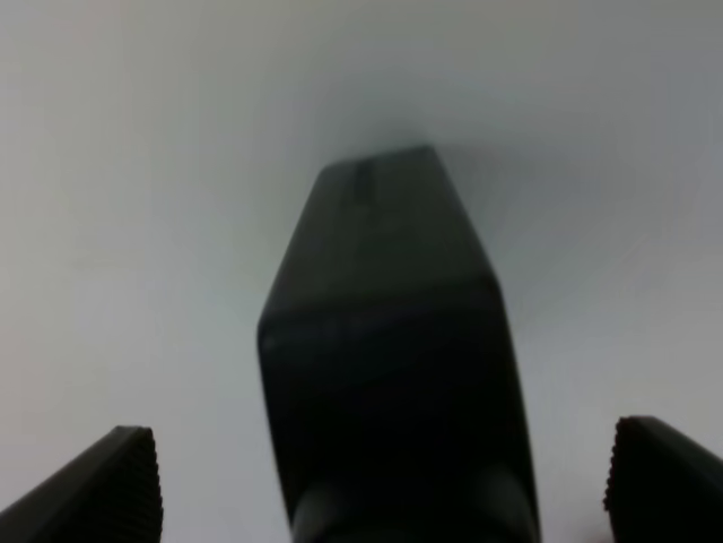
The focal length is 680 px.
Could you check which is nearer to the camera, the point at (205, 51) or the point at (604, 372)? -> the point at (205, 51)
I'd like the distance from the camera to the point at (123, 57). A rough figure will do. Spell it out. -> thirteen centimetres
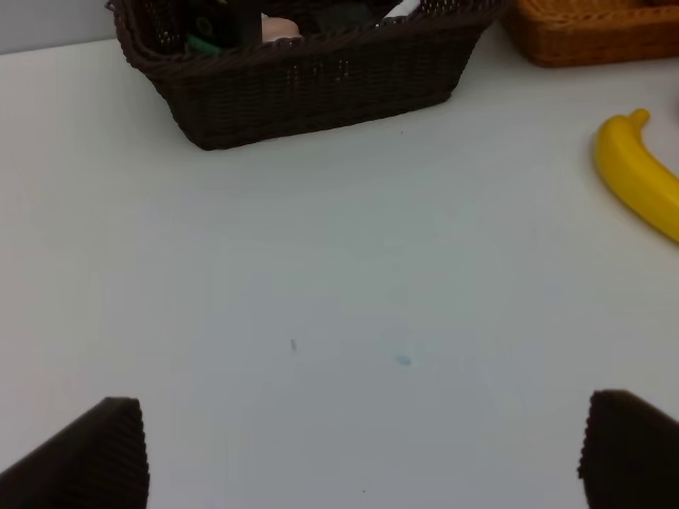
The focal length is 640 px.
Could you check which is nearer to the camera, the banana at (641, 175) or the light basket at (594, 33)? -> the banana
I'd like the distance from the camera to the dark basket at (308, 91). A rough figure will do. Spell it out. -> forty-seven centimetres
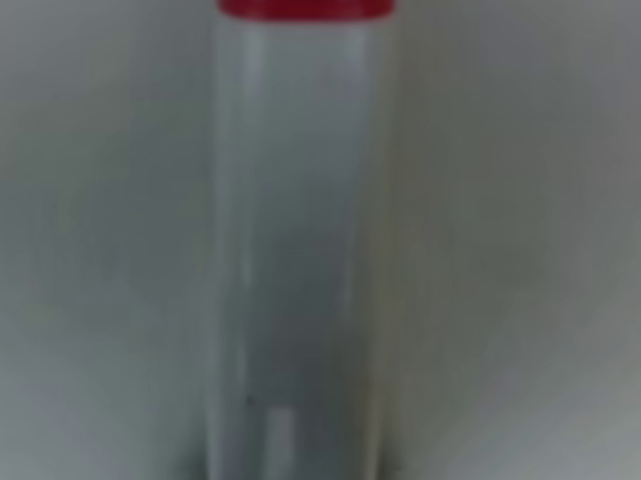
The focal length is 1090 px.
I'd like the distance from the camera to the point at (564, 276). A rough figure will do. Spell it out. -> eleven centimetres
